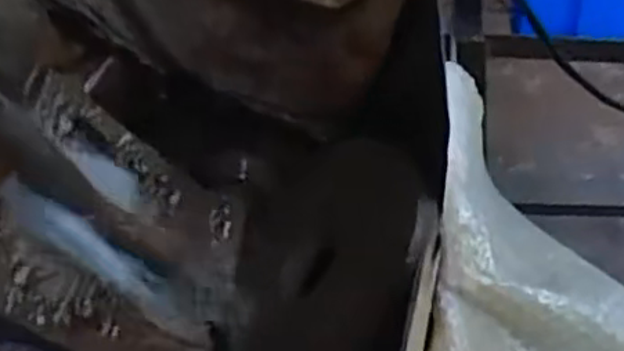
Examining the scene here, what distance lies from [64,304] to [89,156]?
0.091 meters

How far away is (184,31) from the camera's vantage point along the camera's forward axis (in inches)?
25.90

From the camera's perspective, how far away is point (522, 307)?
1.756 feet

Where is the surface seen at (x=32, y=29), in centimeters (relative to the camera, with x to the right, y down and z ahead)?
(-16.2, -8.5, 51.2)

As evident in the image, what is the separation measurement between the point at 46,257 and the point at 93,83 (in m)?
0.132

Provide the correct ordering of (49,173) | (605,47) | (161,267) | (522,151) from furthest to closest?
(522,151)
(605,47)
(161,267)
(49,173)

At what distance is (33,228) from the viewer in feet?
1.578

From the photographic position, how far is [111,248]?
19.70 inches

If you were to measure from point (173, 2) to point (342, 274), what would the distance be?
9.97 inches

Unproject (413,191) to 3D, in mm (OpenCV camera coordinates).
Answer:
(61, 10, 506)

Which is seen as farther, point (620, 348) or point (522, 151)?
point (522, 151)

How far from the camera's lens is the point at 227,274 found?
1.936ft

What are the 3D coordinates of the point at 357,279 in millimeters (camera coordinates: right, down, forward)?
(29, 65, 520)

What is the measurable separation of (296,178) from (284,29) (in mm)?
121

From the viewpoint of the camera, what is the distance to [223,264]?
23.33 inches

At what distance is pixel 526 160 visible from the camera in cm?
153.2

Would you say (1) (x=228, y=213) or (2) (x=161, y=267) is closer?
(2) (x=161, y=267)

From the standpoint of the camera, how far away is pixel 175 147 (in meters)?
0.599

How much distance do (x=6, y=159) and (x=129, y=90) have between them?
0.485 ft

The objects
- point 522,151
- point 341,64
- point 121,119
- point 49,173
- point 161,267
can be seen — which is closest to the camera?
point 49,173

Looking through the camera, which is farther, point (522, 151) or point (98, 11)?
point (522, 151)

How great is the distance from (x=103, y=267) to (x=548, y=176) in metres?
1.117

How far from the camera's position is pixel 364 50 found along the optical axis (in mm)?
635
